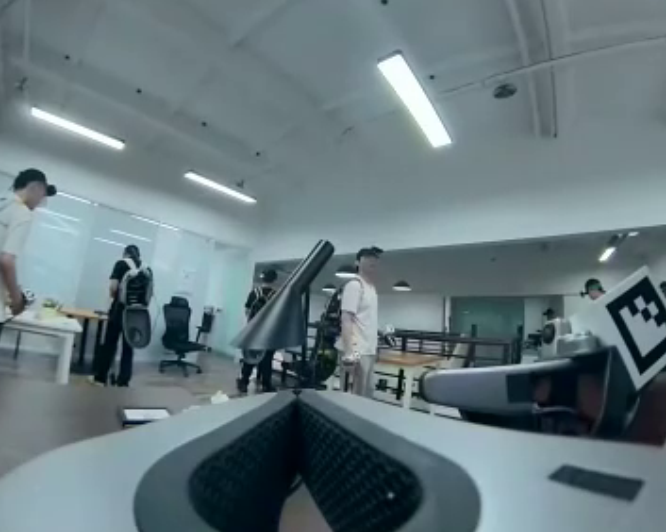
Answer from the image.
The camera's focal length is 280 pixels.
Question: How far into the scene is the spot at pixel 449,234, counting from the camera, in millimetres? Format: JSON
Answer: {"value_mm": 3660}

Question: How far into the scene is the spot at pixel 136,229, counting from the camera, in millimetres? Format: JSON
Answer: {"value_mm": 3839}

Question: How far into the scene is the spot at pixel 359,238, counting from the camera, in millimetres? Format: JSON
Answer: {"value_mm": 4381}

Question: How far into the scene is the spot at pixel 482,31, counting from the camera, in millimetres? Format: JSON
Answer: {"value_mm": 2072}

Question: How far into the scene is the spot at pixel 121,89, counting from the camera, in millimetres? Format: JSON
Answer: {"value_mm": 2773}

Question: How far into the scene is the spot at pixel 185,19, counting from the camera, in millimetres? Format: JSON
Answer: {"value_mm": 2016}

